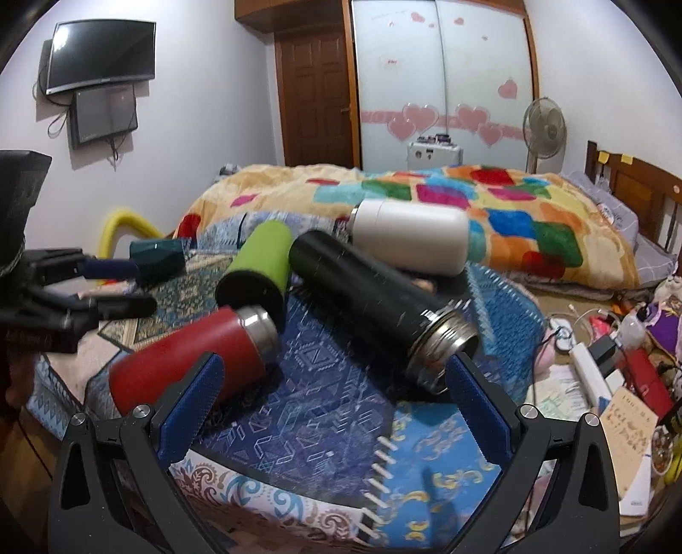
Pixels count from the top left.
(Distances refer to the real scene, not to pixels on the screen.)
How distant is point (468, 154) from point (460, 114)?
My estimate is 32.9cm.
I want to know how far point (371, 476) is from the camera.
About 12.2cm from the camera.
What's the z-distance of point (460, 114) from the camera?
The camera is 154.8cm from point (460, 114).
